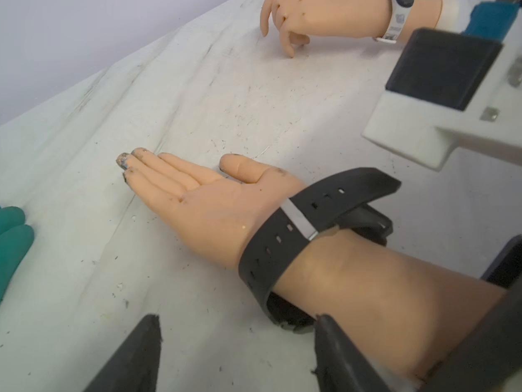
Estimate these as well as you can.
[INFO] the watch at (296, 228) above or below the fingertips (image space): Above.
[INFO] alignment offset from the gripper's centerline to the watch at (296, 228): 2.5 centimeters right, 1.0 centimeters up.
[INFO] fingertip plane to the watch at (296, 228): 3.9 centimeters.
